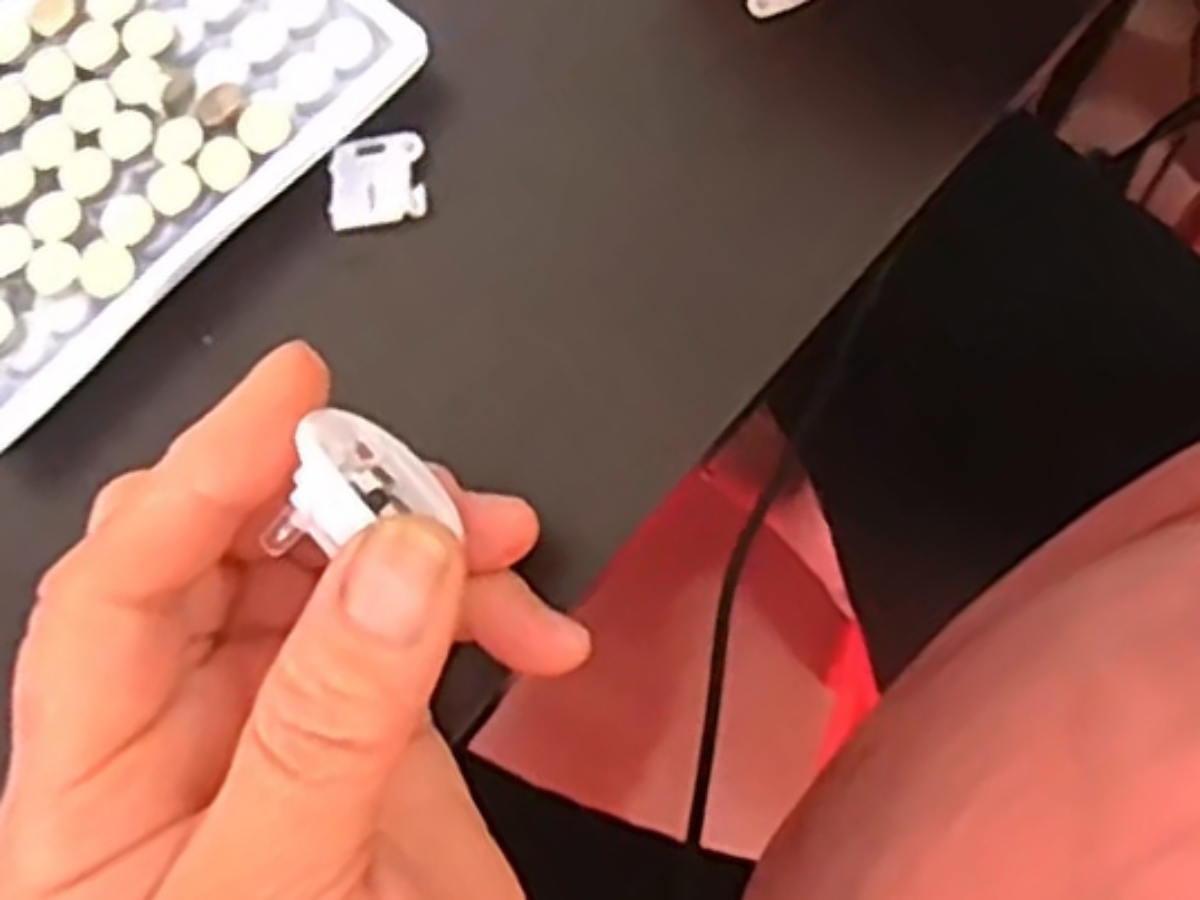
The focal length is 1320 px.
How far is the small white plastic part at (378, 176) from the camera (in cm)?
29.0
